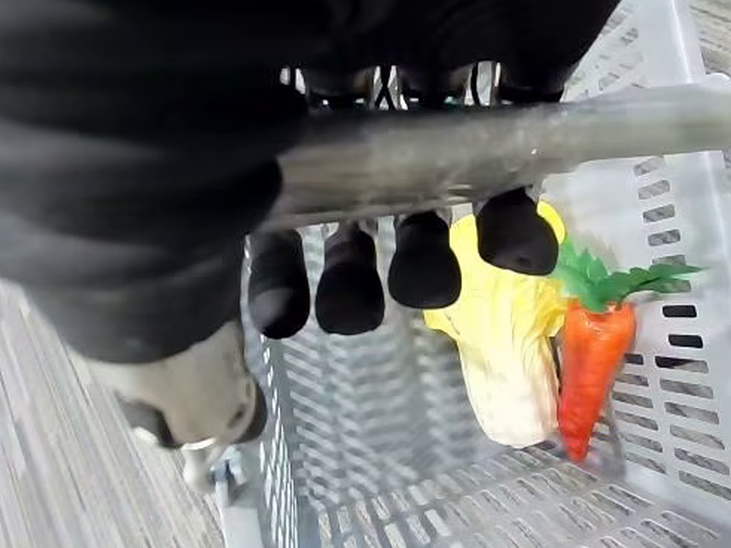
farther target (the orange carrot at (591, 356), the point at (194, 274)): The orange carrot at (591, 356).
